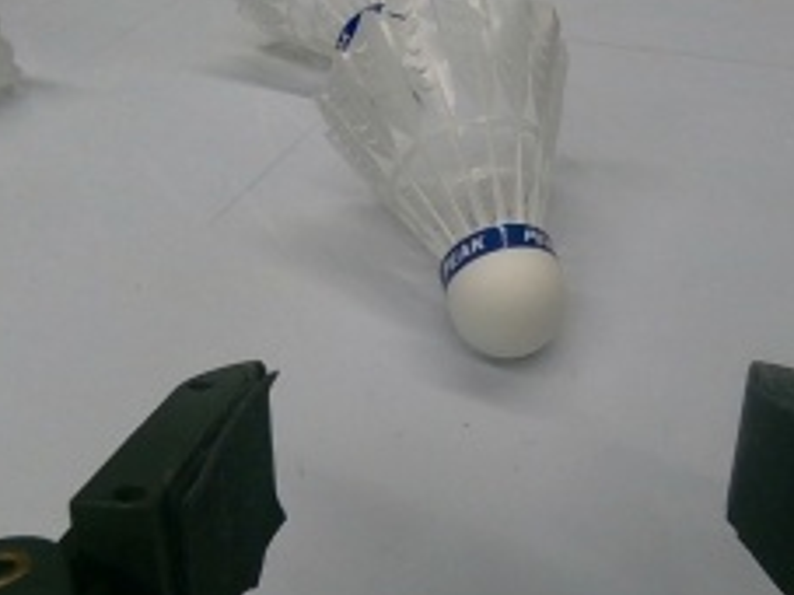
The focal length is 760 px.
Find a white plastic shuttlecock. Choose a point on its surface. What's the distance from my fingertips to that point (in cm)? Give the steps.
Where the fingertips would meet: at (502, 439), depth ≈ 11.2 cm
White plastic shuttlecock: at (442, 103), depth ≈ 16.3 cm
Ahead = object depth − fingertip depth = 16.3 − 11.2 = 5.1 cm
Right of the fingertips ≈ -0.9 cm
Down from the fingertips ≈ -6.9 cm
Straight-line distance = √(ahead² + right² + down²) = √(5.1² + (-0.9)² + (-6.9)²) = 8.6 cm
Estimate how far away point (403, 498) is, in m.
0.15
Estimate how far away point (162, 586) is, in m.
0.07
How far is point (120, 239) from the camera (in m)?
0.21
